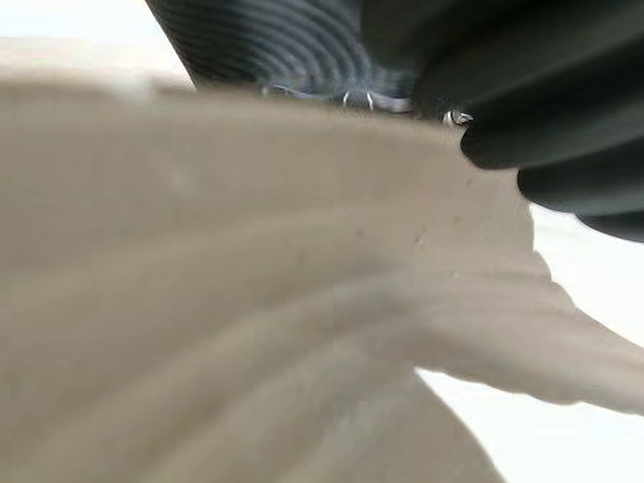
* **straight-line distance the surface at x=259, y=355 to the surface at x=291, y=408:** 0.6 inches
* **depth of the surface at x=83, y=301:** 3.2 inches
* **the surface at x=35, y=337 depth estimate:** 3.0 inches
